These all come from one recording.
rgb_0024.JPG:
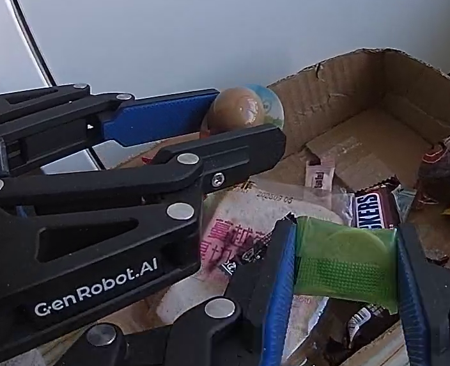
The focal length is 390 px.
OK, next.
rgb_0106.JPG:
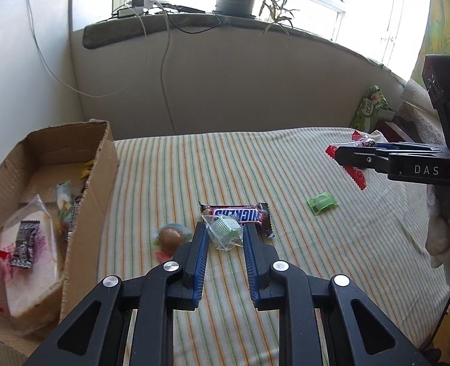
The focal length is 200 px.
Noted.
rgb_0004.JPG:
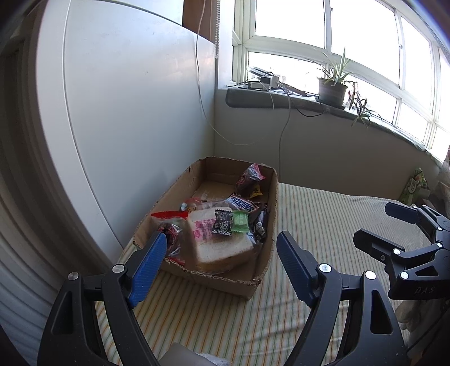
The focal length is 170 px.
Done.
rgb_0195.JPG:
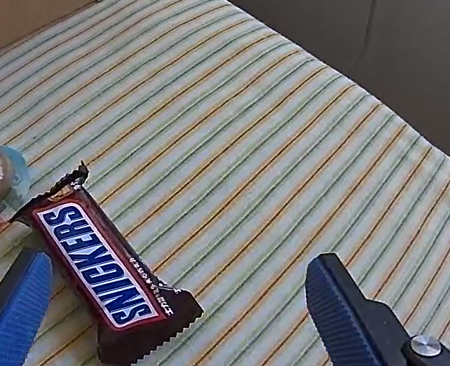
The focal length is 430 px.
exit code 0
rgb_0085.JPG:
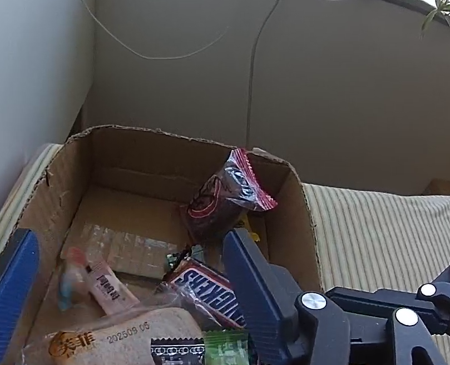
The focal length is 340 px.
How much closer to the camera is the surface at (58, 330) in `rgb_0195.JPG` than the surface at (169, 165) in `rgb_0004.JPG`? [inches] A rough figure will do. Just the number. 10
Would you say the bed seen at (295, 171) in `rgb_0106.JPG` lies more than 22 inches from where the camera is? No
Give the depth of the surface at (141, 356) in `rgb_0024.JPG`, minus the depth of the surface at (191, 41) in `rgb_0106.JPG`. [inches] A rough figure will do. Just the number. -15
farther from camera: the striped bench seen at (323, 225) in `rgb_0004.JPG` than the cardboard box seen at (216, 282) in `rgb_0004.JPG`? Yes
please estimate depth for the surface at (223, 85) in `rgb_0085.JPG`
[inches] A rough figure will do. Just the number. 24
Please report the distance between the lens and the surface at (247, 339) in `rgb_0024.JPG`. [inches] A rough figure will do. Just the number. 3
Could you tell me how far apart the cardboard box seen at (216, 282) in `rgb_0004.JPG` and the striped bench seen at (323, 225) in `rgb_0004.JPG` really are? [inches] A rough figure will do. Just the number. 10
